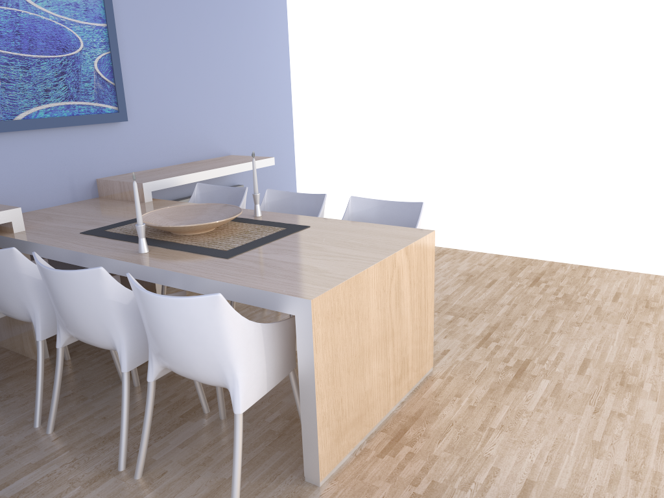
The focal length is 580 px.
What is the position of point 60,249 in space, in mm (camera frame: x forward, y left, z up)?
(2604, 1229, -4)

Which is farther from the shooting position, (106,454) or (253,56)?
(253,56)

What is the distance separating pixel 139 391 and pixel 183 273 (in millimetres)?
908

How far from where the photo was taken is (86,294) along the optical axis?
2.10m

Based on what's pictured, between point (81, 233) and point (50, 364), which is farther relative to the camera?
point (50, 364)

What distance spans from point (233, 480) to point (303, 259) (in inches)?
33.6

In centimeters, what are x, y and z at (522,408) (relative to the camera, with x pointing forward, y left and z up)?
(251, -83, -69)

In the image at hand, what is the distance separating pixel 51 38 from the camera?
3347mm

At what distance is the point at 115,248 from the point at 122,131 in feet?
5.34

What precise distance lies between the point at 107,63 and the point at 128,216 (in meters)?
1.14

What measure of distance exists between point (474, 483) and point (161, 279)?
140 cm

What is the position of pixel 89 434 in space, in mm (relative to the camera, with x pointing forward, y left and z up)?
(2436, 1029, -784)

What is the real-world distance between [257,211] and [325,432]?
138 centimetres

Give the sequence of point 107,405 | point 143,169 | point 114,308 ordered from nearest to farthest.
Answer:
point 114,308 < point 107,405 < point 143,169

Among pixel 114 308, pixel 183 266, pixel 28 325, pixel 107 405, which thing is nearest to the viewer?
pixel 114 308

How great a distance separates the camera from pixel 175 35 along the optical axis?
418cm

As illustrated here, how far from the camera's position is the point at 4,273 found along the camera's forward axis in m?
2.41

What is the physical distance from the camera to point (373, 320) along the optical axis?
2.26 meters

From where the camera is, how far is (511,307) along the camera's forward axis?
3.60 meters

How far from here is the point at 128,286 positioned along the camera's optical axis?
389 cm

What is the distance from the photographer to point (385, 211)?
3.11 m

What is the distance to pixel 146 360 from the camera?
2.26 m

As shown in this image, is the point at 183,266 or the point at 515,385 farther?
the point at 515,385
